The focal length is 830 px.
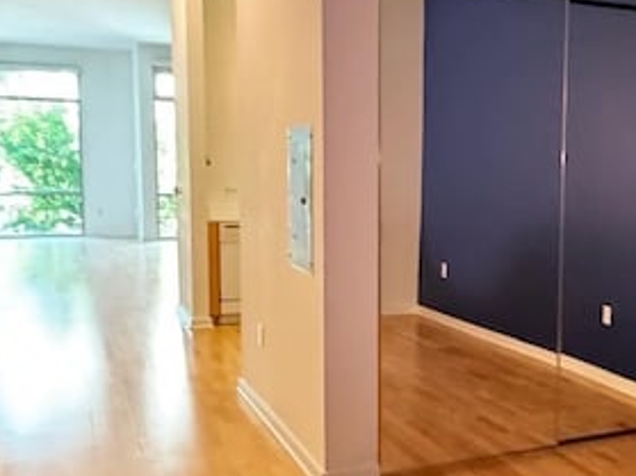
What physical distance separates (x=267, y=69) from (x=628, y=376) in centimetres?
250

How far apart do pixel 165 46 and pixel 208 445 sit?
397 inches

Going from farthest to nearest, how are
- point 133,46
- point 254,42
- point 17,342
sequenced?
point 133,46 → point 17,342 → point 254,42

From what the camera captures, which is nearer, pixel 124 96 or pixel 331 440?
pixel 331 440

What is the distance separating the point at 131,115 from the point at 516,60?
9.98m

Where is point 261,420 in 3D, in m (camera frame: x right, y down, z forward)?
(-0.27, 0.92, 4.27)

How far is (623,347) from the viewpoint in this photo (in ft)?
14.3

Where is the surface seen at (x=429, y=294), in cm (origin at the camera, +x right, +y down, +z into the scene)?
(60, 30, 438)

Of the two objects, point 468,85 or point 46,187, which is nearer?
point 468,85

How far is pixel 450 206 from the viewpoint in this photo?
4.36 metres

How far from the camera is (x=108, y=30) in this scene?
39.0 feet

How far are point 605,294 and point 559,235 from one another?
484 mm

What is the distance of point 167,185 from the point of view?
13564 millimetres

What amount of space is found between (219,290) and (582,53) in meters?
3.58

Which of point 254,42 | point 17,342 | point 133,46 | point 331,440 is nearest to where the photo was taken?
point 331,440

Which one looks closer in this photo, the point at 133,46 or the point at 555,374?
the point at 555,374

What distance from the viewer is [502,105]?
179 inches

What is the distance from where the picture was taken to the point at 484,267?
4.54 meters

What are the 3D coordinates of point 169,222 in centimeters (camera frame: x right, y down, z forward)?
(-227, -24, 1380)

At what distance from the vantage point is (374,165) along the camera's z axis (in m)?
3.31

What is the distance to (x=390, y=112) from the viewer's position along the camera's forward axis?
12.8ft

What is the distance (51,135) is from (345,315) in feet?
36.2

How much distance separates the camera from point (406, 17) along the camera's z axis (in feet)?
12.5
